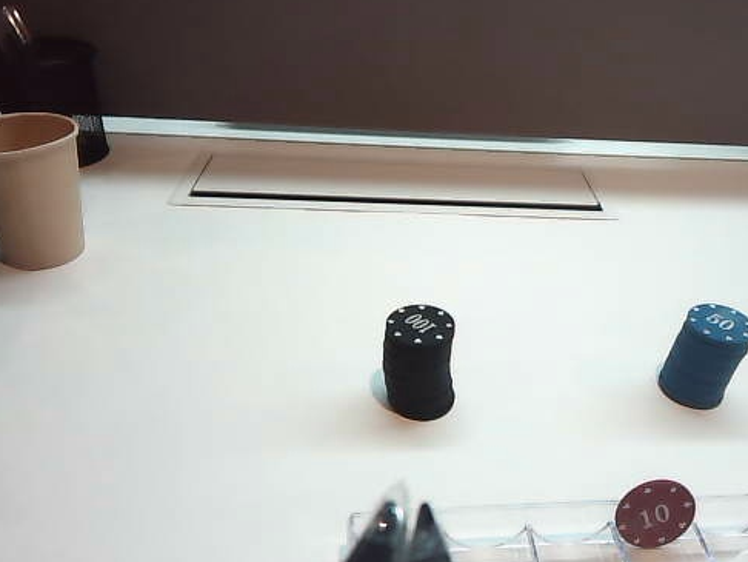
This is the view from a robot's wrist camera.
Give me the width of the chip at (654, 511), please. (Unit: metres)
0.039 m

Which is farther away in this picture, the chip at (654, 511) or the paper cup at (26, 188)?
the paper cup

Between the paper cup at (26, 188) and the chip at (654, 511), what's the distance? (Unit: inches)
16.8 in

